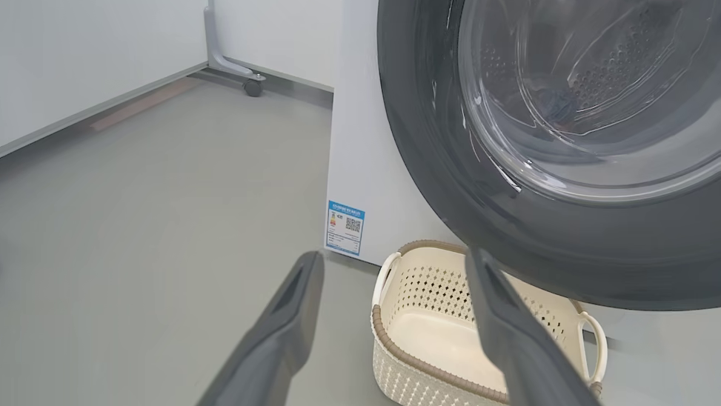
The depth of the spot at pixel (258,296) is 56.3cm.
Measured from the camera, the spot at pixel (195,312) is 53.6cm away.
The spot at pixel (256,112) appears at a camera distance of 98.8cm.
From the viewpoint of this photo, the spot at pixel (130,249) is 61.0cm away.
